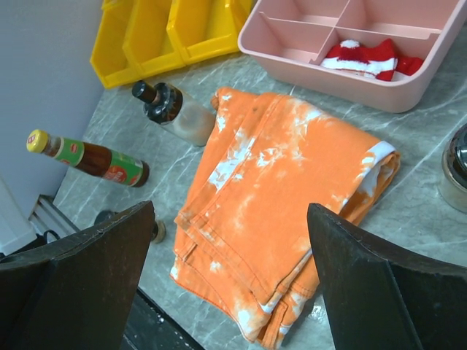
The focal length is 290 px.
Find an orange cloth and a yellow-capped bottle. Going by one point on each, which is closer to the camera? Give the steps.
Orange cloth: at (279, 156), depth ≈ 36.7 cm
Yellow-capped bottle: at (95, 160), depth ≈ 45.3 cm
Depths: 36.7 < 45.3
Closer: orange cloth
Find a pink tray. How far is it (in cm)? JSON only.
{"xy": [289, 36], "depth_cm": 40.7}
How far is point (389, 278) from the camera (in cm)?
6.6
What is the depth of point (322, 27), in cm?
34.8
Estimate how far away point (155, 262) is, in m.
0.473
